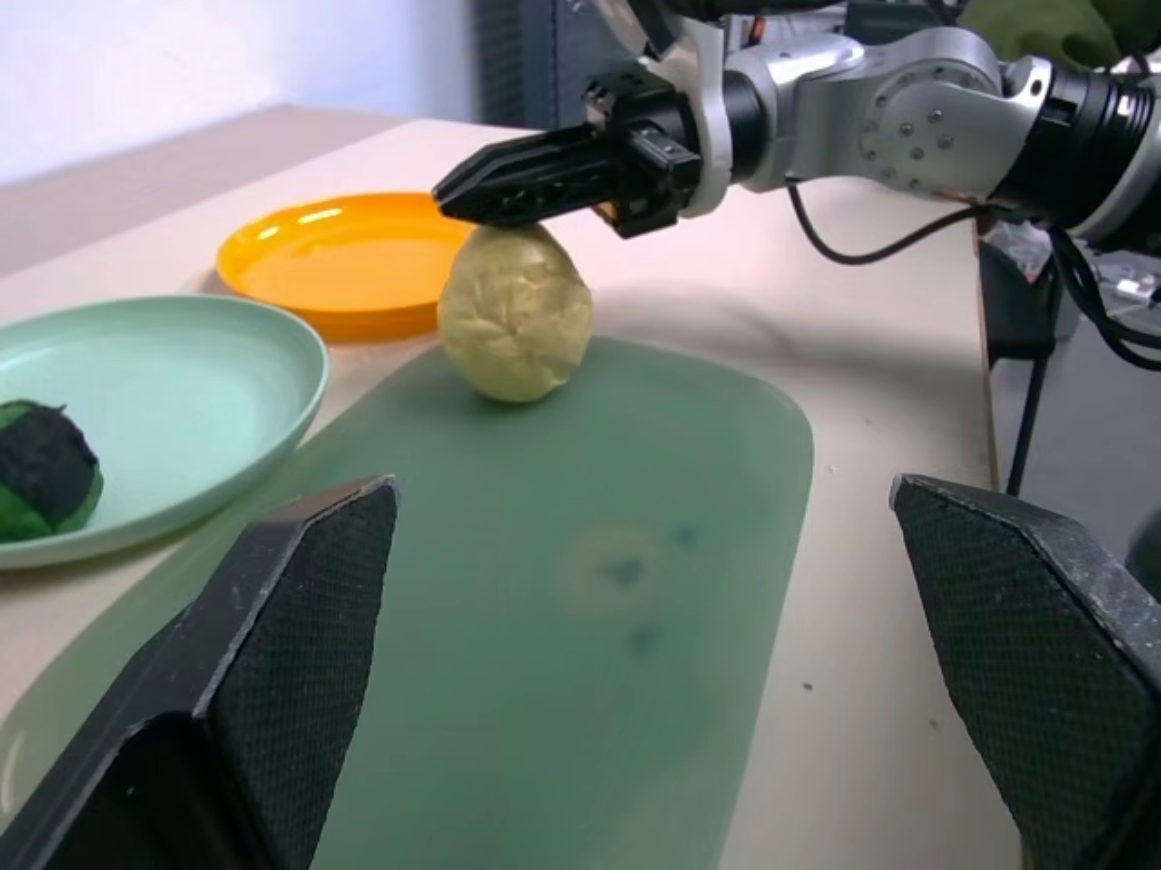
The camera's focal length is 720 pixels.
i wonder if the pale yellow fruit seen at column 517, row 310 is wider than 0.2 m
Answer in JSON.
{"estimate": false}
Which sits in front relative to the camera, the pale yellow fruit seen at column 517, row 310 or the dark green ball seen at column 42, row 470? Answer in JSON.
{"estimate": "dark green ball"}
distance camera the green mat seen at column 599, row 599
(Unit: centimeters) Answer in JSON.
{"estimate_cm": 25}
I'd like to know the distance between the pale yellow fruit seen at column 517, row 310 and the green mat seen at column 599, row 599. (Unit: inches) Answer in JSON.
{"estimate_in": 5}
